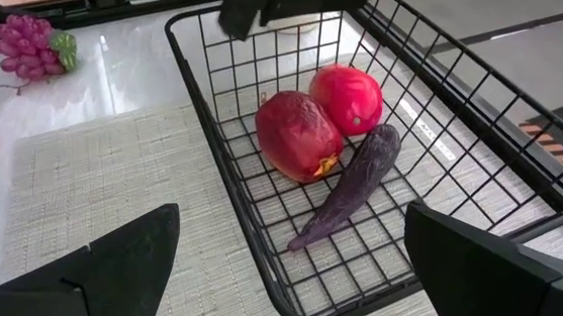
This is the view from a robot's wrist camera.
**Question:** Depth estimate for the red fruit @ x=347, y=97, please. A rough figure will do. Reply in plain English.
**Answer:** The red fruit @ x=347, y=97 lies at roughly 317 millimeters from the camera.

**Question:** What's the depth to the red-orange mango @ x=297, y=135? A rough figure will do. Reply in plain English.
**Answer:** In this image, the depth of the red-orange mango @ x=297, y=135 is roughly 294 millimeters.

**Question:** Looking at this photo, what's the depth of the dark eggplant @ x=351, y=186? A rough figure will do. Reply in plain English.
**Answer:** Seen from the camera, the dark eggplant @ x=351, y=186 lies at a depth of 301 millimeters.

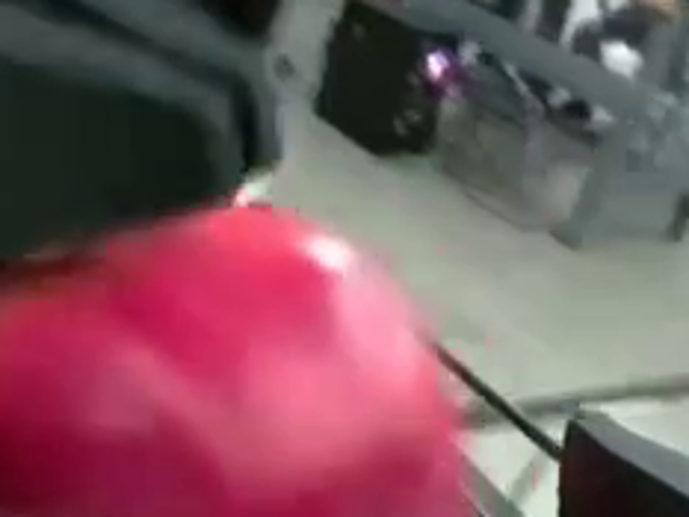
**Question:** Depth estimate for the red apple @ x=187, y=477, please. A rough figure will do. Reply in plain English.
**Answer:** The red apple @ x=187, y=477 lies at roughly 99 millimeters from the camera.

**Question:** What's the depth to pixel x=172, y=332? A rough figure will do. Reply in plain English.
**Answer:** In this image, the depth of pixel x=172, y=332 is roughly 103 millimeters.

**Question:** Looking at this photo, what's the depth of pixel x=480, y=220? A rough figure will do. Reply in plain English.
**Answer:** Seen from the camera, pixel x=480, y=220 lies at a depth of 3337 millimeters.

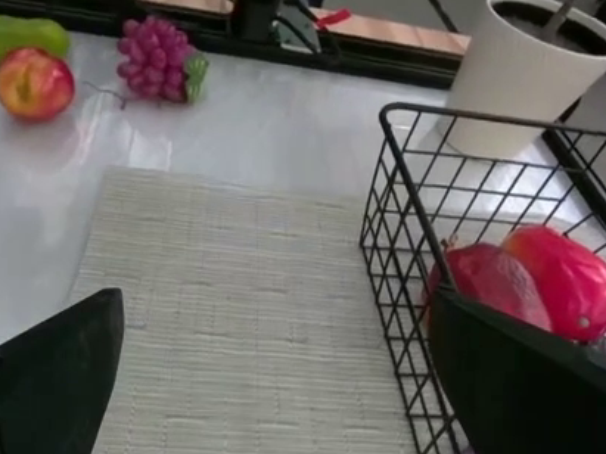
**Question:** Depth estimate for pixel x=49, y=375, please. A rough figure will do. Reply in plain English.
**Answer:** Pixel x=49, y=375 lies at roughly 68 millimeters from the camera.

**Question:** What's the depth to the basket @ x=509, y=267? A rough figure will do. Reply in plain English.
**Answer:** In this image, the depth of the basket @ x=509, y=267 is roughly 336 millimeters.

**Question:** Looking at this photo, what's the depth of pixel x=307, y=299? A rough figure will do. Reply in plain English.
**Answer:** Seen from the camera, pixel x=307, y=299 lies at a depth of 357 millimeters.

